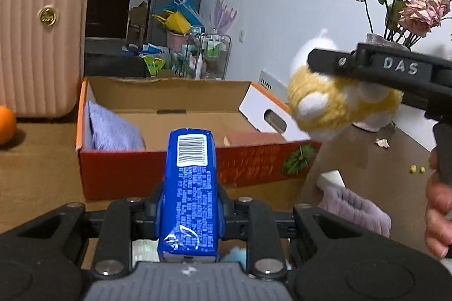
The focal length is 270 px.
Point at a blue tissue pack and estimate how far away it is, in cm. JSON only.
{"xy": [188, 207], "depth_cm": 11.3}
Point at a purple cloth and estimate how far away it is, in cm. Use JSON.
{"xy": [341, 202], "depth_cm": 26.2}
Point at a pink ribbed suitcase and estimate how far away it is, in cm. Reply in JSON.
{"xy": [3, 35], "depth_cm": 32.0}
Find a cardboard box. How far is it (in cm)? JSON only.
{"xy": [159, 106], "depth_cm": 49.9}
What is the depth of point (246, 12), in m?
1.769
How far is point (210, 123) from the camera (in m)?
0.498
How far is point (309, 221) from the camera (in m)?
0.084
